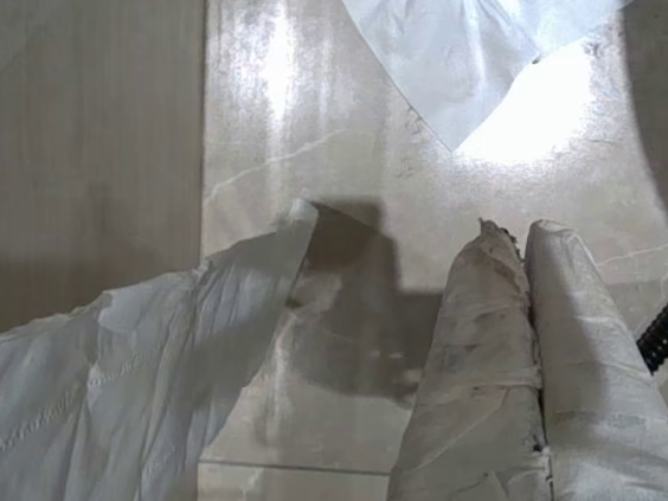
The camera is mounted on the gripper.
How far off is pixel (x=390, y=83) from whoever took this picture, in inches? About 21.5 inches.
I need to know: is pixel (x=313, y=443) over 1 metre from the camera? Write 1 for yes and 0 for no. 0
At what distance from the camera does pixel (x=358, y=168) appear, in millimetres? About 555 millimetres.
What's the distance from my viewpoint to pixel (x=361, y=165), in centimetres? About 55.4 centimetres.
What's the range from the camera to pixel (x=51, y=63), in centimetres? About 36.5 centimetres.
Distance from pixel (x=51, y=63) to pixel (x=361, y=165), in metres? About 0.240 metres.
